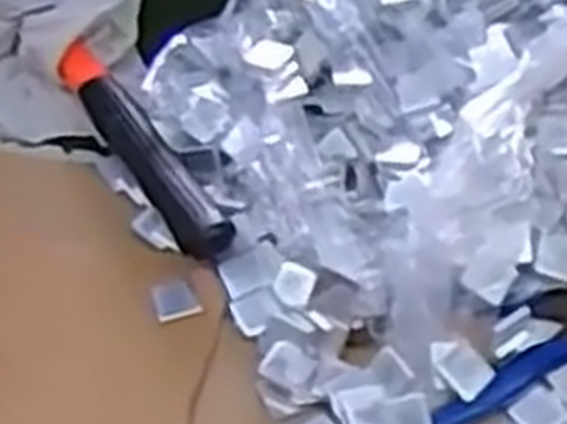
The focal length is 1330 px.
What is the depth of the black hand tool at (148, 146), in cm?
65.1
